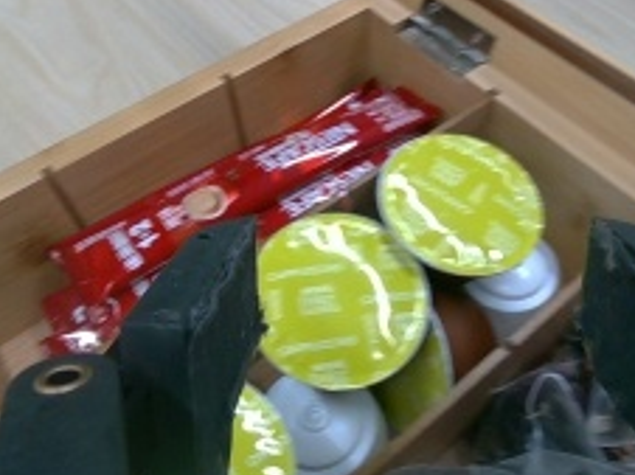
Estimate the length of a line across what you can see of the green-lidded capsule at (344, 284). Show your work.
Actual size ≈ 5.2 cm
Edges: (344, 215), (344, 389)
Size in pixels = 389 - 215 = 174 px
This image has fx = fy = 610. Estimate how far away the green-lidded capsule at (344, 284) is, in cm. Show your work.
Distance from the camera = focal length * actual size / size in pixels = 610 * 5.2 / 174 = 18.2 cm
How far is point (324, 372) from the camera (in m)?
0.168
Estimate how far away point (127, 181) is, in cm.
22.2
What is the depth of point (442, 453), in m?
0.176
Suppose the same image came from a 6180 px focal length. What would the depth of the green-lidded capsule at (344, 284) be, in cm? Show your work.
Distance from the camera = focal length * actual size / size in pixels = 6180 * 5.2 / 174 = 184.7 cm
